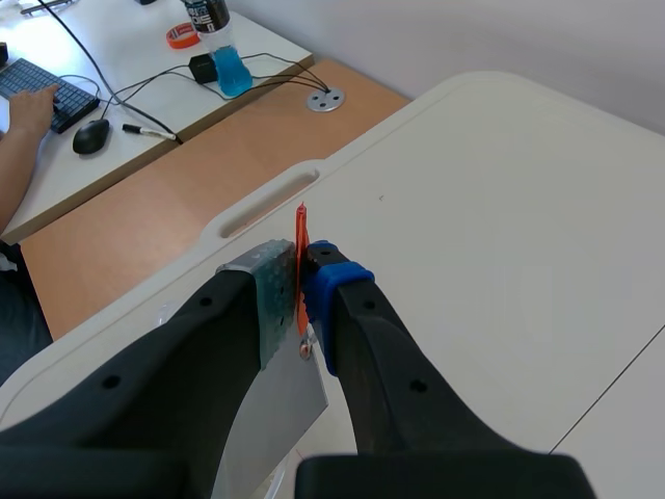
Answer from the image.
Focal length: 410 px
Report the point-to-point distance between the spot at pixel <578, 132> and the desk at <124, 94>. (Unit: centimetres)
The actual distance between the spot at pixel <578, 132> and the desk at <124, 94> is close to 93 centimetres.
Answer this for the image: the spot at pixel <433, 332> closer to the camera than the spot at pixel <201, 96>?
yes
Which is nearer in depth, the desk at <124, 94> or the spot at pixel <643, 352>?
Of the desk at <124, 94> and the spot at pixel <643, 352>, the one in front from the camera's view is the spot at pixel <643, 352>.
